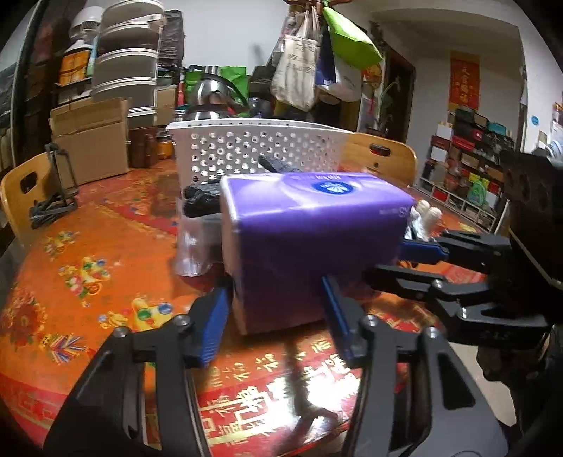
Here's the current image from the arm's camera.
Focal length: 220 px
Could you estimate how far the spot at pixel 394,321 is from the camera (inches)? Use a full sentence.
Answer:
From the lens, the spot at pixel 394,321 is about 6.2 in away.
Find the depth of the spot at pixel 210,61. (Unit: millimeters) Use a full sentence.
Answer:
In camera coordinates, the spot at pixel 210,61 has a depth of 1169 mm.
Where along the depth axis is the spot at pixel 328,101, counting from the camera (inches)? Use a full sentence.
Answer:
The spot at pixel 328,101 lies at roughly 41.7 in from the camera.
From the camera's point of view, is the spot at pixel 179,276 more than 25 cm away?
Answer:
No
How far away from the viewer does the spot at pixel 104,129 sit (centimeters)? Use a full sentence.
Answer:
The spot at pixel 104,129 is at a depth of 36.3 cm.
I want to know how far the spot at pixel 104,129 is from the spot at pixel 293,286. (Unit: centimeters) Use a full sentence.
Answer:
Measured point to point, the spot at pixel 104,129 and the spot at pixel 293,286 are 55.2 cm apart.
